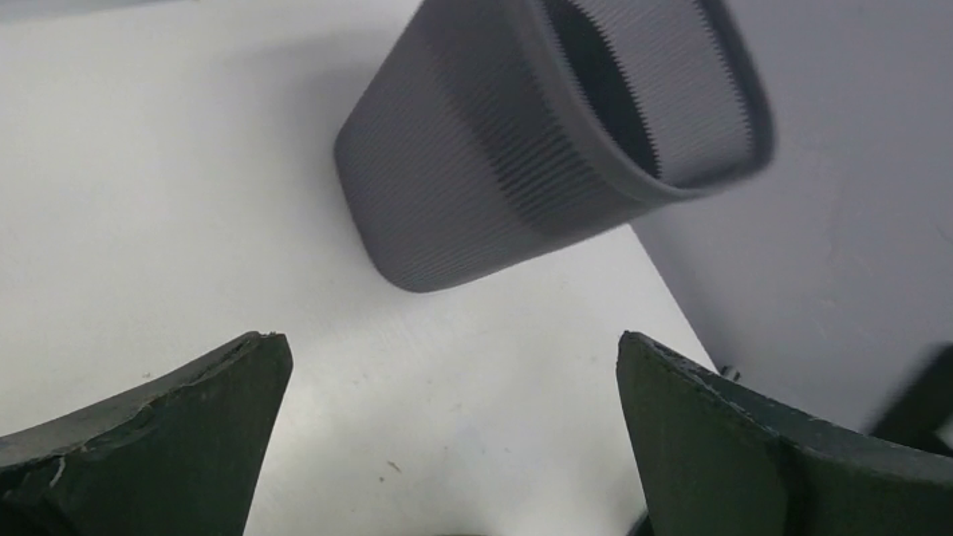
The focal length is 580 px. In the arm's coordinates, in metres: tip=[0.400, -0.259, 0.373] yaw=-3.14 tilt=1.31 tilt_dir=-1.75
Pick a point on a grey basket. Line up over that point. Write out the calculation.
Grey basket: at (560, 110)
Where the gripper would land: (181, 467)
Offset right in the picture: about 0.120 m
Offset up in the picture: about 0.181 m
Picture right, in the arm's axes = (cos(yaw), sin(yaw)) = (cos(-3.14), sin(-3.14)) = (-1.000, -0.002)
Picture up, in the arm's axes = (-sin(yaw), cos(yaw)) = (0.002, -1.000)
Move = offset right * picture right + offset up * picture up = 0.120 * (-1.000, -0.002) + 0.181 * (0.002, -1.000) = (-0.120, -0.181) m
Goal = tip + move = (0.400, -0.259) + (-0.120, -0.181) = (0.280, -0.440) m
Distance to move = sqrt((-0.120)^2 + (-0.181)^2) = 0.217 m
Lined up already (within 0.02 m)? 0.217 >= 0.02, so no
